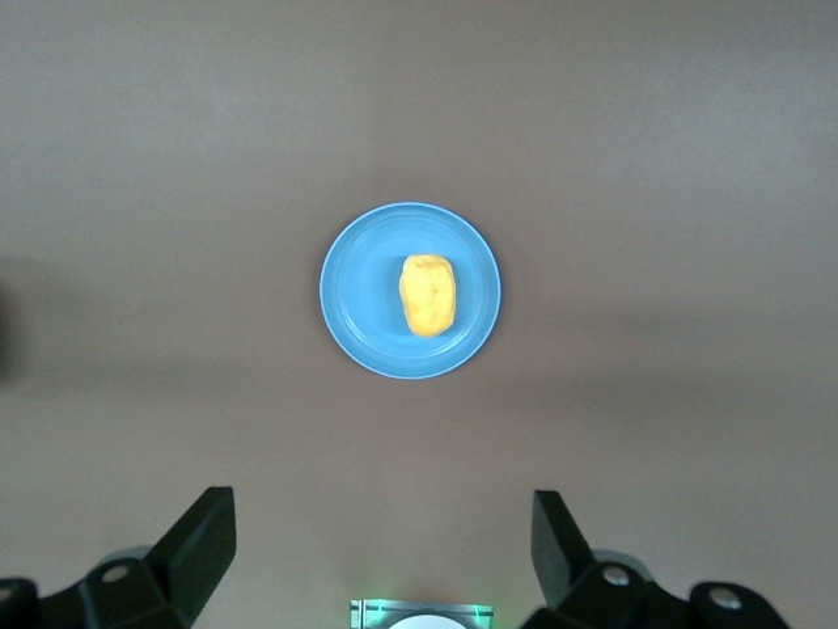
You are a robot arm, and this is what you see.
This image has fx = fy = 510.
Input: Is the gripper to the left of the plate at [362, 307] in the image? (Y/N)
Output: N
Input: Given the gripper's current pointing direction, how far ahead of the fingertips is the potato? A rough figure will do.
Output: 370 mm
Input: The potato, left or right of the fingertips, and how much? A rough figure will do.
Output: 18 mm to the right
